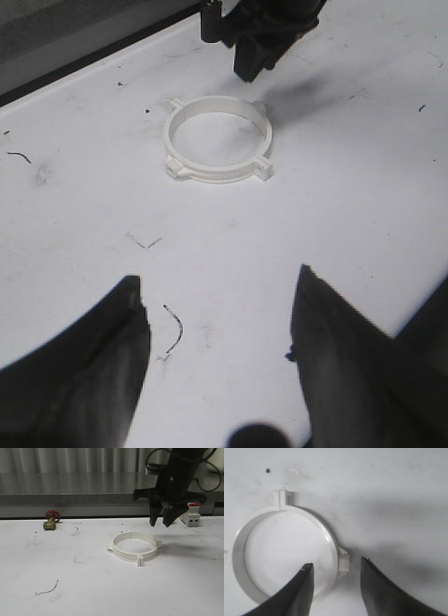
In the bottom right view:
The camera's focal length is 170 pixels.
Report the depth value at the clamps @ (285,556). 20.1 cm
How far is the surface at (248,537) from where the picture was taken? 20.3 cm
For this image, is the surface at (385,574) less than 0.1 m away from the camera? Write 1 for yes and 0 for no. 0
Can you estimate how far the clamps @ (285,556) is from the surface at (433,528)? 16.5 cm
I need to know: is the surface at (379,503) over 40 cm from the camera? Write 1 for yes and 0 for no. 0
